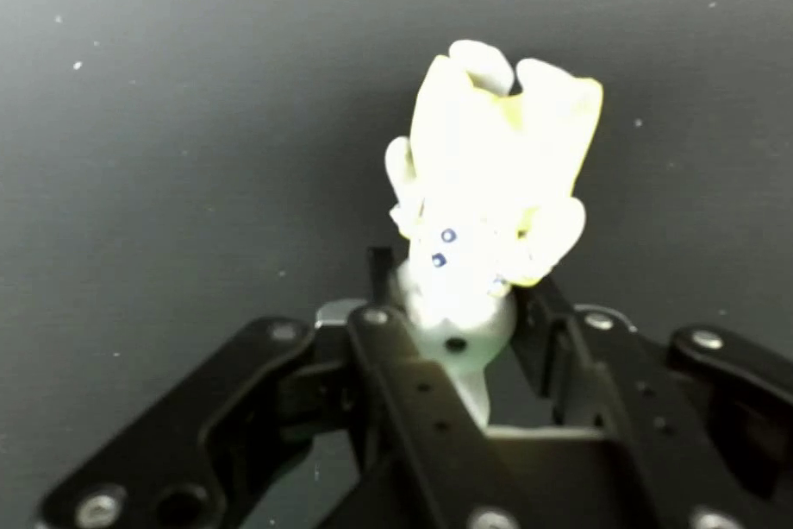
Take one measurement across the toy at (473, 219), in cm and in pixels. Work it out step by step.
Real size: about 4.5 cm
Endpoints: (389, 177), (558, 262)
Size in pixels = sqrt((558 - 389)^2 + (262 - 177)^2) = 189 px
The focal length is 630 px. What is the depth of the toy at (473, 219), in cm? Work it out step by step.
Distance from the camera = focal length * real size / size in pixels = 630 * 4.5 / 189 = 15.0 cm
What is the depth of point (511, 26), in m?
0.169
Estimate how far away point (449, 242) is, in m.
0.146
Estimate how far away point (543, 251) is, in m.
0.142
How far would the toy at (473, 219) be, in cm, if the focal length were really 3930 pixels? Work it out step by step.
Distance from the camera = focal length * real size / size in pixels = 3930 * 4.5 / 189 = 93.6 cm
